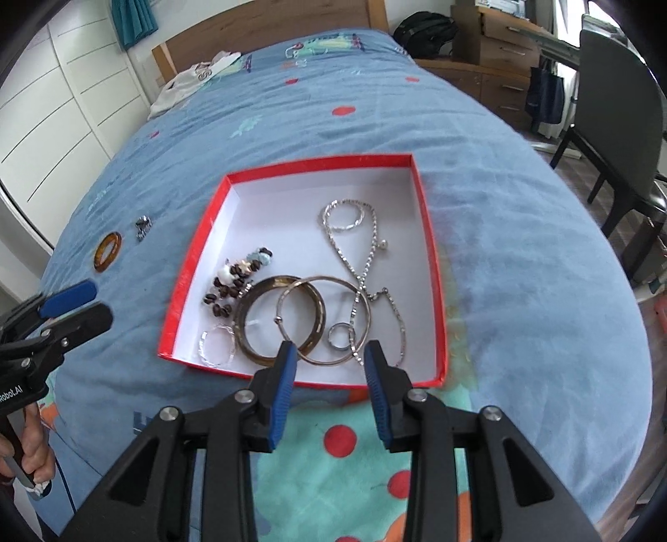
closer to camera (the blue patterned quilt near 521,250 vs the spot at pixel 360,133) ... The blue patterned quilt near 521,250.
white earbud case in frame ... 0.
